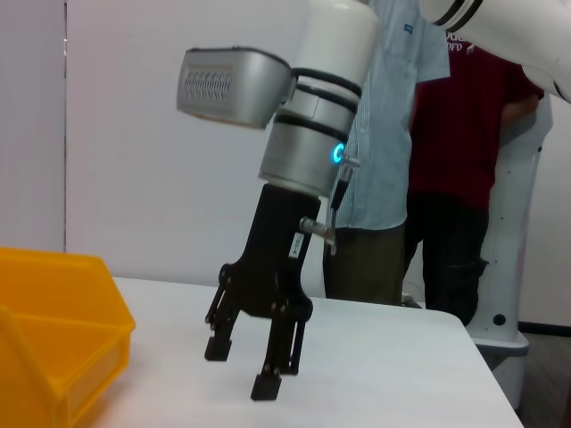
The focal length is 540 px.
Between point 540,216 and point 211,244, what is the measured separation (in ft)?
8.140

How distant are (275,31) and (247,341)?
1.413 ft

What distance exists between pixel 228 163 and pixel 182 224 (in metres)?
0.118

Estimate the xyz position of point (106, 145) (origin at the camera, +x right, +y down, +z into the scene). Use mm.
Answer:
(-257, -105, 812)

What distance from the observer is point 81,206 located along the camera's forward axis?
32.73 inches

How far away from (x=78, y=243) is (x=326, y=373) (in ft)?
1.539

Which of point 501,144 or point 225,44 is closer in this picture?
point 225,44

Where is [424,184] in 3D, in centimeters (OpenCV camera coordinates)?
(41.8, -9.3, 157.7)

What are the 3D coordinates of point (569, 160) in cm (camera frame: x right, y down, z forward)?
(146.6, -28.1, 277.6)

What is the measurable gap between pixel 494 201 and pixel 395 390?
1.527 metres

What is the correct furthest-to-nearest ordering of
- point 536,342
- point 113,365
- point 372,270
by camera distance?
point 536,342, point 372,270, point 113,365

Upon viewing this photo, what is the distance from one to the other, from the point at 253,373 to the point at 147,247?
13.87 inches

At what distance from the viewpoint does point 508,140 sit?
1.857 metres

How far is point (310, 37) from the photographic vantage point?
1.303ft

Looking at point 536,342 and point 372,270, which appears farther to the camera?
point 536,342

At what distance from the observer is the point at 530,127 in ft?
6.048

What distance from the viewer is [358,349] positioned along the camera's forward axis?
0.629 metres

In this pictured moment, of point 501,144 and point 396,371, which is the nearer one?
point 396,371

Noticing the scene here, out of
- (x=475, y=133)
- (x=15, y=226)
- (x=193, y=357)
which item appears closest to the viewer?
(x=193, y=357)

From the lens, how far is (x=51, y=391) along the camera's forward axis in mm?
365

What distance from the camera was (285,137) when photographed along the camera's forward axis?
1.330 ft

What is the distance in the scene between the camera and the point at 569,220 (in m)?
2.836

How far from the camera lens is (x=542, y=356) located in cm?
264.1
